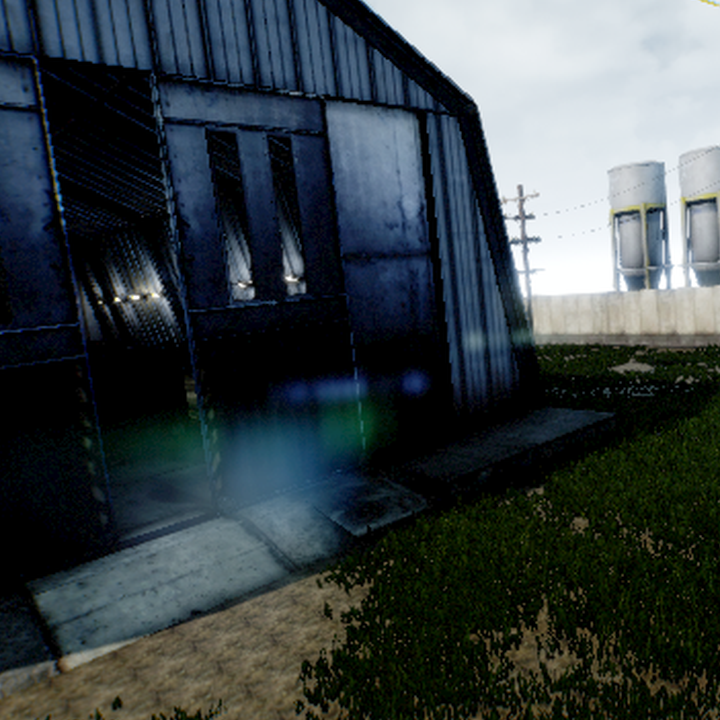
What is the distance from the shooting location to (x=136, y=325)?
55.8 m

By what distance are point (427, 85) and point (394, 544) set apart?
14.4 m

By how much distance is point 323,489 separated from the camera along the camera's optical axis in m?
17.9

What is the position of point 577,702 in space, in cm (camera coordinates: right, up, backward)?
(303, -475, -878)

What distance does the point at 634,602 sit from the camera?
10949mm

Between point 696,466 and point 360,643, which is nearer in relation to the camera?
point 360,643

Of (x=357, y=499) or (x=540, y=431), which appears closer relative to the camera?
(x=357, y=499)

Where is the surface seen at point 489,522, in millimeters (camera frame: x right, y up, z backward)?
(2975, -3674, -14625)

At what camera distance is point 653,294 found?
40.0m

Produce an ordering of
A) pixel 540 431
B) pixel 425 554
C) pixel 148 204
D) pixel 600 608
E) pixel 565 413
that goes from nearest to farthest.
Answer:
pixel 600 608 < pixel 425 554 < pixel 540 431 < pixel 565 413 < pixel 148 204

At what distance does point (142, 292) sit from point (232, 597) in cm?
4160

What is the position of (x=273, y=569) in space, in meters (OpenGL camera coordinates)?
(-1.78, -4.53, -14.62)

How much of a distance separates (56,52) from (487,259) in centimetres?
1369

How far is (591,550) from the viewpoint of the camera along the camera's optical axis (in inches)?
502

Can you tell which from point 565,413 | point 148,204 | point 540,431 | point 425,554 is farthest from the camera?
point 148,204

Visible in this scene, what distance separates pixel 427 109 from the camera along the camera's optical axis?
68.2ft

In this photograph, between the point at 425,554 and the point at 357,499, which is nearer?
the point at 425,554

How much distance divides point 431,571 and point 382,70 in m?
14.6

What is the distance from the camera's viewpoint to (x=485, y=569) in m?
12.6

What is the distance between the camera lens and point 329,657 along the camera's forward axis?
11.0m

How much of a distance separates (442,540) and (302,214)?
9394mm

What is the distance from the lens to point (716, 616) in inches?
378

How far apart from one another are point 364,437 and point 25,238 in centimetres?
977
